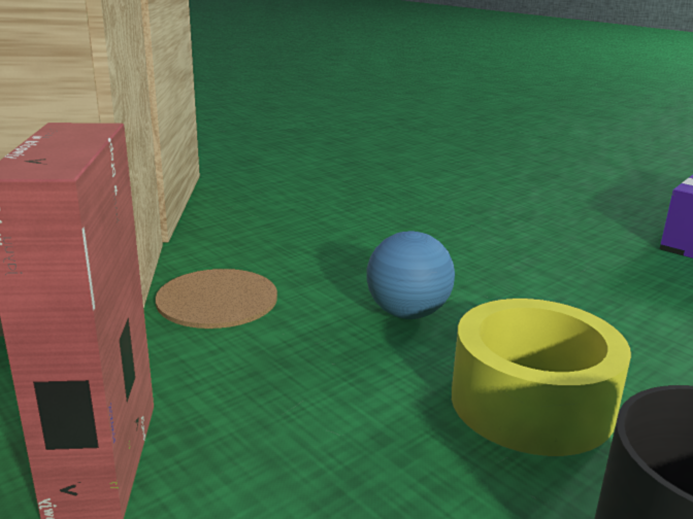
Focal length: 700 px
[request] Is it the box at 71,312 or the ball at 410,275 that's farther from the camera?
(A) the box
(B) the ball
[reply] (B) the ball
[request] Is it the coaster at 216,299 or point 74,149 that's farther from the camera?
(A) the coaster at 216,299
(B) point 74,149
[reply] (A) the coaster at 216,299
[request] Is it point 69,135 or point 640,101 that's farther from the camera?
(A) point 69,135
(B) point 640,101
[reply] (B) point 640,101
[request] Is it point 149,325 or point 239,72 that's farther from the camera?
(A) point 239,72
(B) point 149,325
[reply] (A) point 239,72
